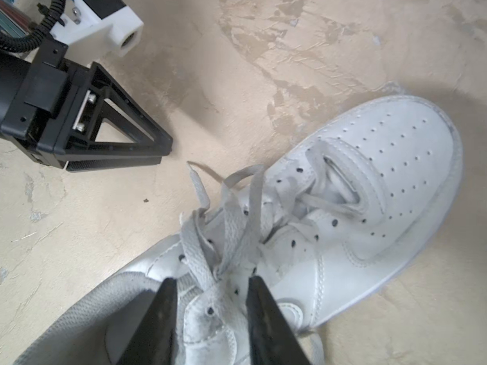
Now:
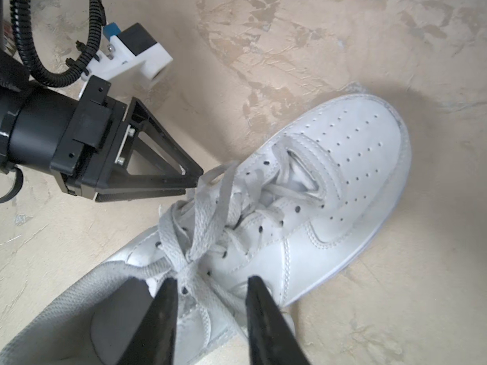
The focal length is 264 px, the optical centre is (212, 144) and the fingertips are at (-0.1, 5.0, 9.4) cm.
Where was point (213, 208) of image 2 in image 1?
[244, 221]
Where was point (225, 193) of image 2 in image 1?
[256, 203]
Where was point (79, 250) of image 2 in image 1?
[94, 250]
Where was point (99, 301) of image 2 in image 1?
[115, 312]
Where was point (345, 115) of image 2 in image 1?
[388, 119]
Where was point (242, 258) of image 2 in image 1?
[272, 275]
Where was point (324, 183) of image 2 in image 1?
[366, 195]
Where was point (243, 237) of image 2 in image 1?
[274, 252]
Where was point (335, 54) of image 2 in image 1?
[370, 51]
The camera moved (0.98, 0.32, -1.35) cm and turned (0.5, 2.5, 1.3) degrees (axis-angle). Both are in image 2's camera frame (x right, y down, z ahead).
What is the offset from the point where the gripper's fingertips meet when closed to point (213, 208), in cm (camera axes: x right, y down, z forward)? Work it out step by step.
Match in image 1: (244, 221)
Lens distortion: small
With the camera's turn undone = (244, 221) rotated by (-0.5, -2.5, -1.3) degrees = (234, 223)
Parallax in x = 234 - 213 = 21 px
Pixels from centre = 234 - 212 = 22 px
Depth = (focal length · move right - pixels from centre · move ahead) / parallax = (264 · 0.98 - 22 · (-1.35)) / 21 = (258.72 - (-29.7)) / 21 = 288.42 / 21 = 13.7 cm
Right of the camera ≈ 0.1 cm
Down from the camera ≈ 3.1 cm
From the fingertips = (right, down, depth) - fingertips = (0.1, 3.1, 13.7) - (-0.1, 5.0, 9.4) = (0.2, -1.9, 4.3) cm
Would closing now pinch that exact spot? no
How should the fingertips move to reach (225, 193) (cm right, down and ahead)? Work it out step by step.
Match in image 1: (256, 203)
Lens distortion: small
With the camera's turn undone = (256, 203) rotated by (-0.5, -2.5, -1.3) degrees = (246, 204)
Parallax in x = 246 - 225 = 21 px
Pixels from centre = 246 - 212 = 34 px
Depth = (focal length · move right - pixels from centre · move ahead) / parallax = (264 · 0.98 - 34 · (-1.35)) / 21 = (258.72 - (-45.9)) / 21 = 304.62 / 21 = 14.5 cm
Right of the camera ≈ 0.8 cm
Down from the camera ≈ 2.5 cm
From the fingertips = (right, down, depth) - fingertips = (0.8, 2.5, 14.5) - (-0.1, 5.0, 9.4) = (0.9, -2.5, 5.1) cm
Would closing now pinch that exact spot? no
